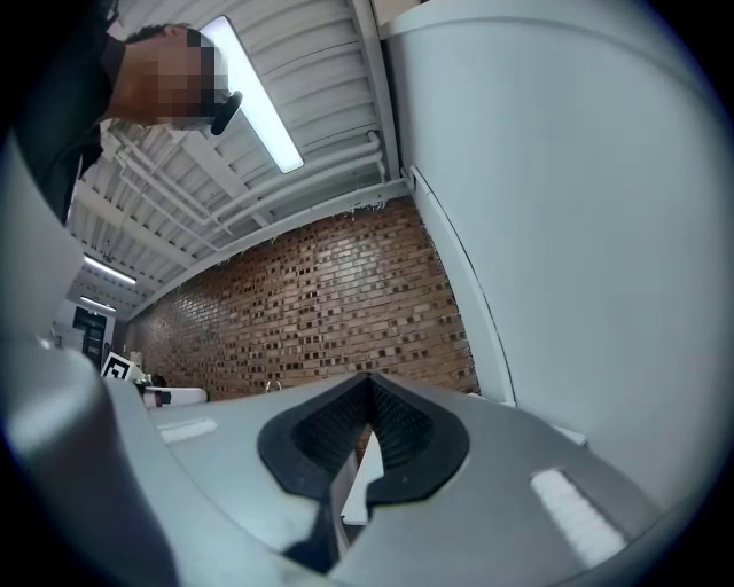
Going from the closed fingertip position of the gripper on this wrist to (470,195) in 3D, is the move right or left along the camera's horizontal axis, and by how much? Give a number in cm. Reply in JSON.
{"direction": "right", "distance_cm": 40.5}

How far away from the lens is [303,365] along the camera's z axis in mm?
1164

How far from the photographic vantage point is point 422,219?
4.696 feet

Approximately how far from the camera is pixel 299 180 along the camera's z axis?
4.765 ft

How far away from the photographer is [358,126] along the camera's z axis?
125.0cm

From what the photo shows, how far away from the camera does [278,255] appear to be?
5.257 feet

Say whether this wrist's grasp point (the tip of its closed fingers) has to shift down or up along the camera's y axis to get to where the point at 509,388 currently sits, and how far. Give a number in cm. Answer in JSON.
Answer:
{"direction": "down", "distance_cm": 37.7}

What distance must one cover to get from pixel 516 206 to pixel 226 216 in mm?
2599

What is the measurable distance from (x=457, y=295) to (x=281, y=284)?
1443 millimetres

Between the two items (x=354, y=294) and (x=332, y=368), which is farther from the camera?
(x=354, y=294)

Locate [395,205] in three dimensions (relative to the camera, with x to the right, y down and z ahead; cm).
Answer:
(19.7, -76.6, 154.8)

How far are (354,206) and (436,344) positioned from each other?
1.442 m

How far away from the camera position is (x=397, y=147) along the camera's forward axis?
1.413 metres

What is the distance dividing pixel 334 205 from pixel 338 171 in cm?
33.6

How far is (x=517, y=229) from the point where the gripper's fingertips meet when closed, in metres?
0.573

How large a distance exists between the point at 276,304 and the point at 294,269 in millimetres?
345

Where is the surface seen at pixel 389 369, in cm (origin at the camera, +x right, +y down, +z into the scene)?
(9.8, 54.5, 105.9)

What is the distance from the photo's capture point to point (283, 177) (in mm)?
1295

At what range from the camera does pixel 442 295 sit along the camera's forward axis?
117.1 cm

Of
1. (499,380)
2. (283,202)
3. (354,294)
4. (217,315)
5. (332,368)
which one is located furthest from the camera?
(283,202)

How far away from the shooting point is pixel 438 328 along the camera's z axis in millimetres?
1095

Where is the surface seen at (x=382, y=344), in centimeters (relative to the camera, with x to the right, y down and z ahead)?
(5.5, 39.2, 112.6)

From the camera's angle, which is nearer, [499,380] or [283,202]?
[499,380]

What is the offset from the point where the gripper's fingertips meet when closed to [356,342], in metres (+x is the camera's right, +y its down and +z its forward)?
(-0.119, 0.336, 1.056)

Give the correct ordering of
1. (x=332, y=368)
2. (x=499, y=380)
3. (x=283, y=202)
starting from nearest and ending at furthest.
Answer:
1. (x=499, y=380)
2. (x=332, y=368)
3. (x=283, y=202)

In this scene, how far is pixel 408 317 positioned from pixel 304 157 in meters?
1.775

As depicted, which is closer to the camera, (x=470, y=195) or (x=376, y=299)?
(x=470, y=195)
